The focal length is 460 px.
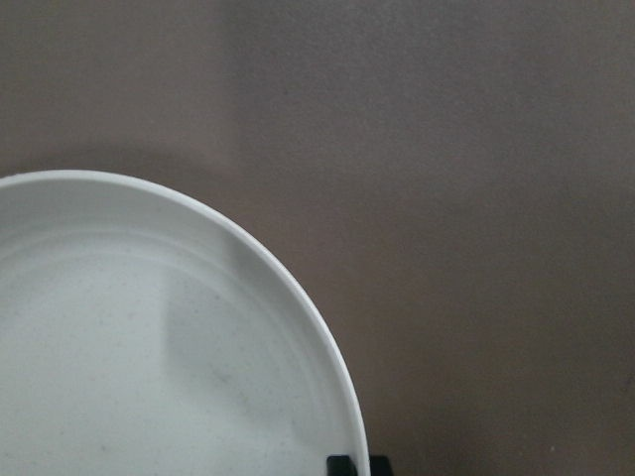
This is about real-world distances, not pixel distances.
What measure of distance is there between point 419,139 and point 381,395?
94 millimetres

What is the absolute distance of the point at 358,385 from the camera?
0.170m

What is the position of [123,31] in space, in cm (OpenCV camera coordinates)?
(-7.3, -7.6, 17.0)

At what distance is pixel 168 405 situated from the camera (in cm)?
16.6

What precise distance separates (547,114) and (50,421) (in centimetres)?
20.8

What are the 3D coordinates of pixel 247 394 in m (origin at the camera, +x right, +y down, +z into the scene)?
(-0.026, 0.057, 0.167)

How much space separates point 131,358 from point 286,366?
0.056 meters

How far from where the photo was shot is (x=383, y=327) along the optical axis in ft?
0.551

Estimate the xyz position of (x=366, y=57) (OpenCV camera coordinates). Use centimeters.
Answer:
(1.7, -6.4, 16.4)

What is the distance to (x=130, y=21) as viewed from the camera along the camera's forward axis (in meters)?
0.170

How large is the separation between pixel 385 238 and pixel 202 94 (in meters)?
0.085

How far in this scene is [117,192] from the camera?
156mm

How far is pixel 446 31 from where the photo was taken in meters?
0.162

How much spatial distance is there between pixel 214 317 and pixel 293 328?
29 mm

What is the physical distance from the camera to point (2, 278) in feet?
0.539

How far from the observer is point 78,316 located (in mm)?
167

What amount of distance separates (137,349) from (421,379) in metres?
0.104

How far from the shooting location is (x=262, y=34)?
167 millimetres
